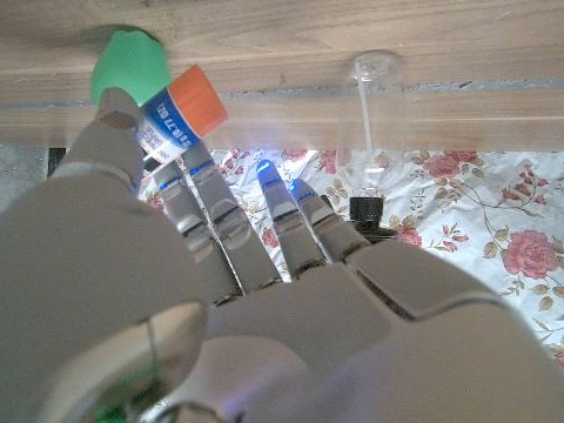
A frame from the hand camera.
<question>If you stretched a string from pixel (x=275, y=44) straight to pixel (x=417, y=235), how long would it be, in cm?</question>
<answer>42.7cm.</answer>
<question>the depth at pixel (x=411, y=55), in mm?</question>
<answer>253mm.</answer>
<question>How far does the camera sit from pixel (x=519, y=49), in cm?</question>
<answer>24.3cm.</answer>
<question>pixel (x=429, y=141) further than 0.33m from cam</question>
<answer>Yes.</answer>
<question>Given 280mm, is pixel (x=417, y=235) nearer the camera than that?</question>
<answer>No.</answer>
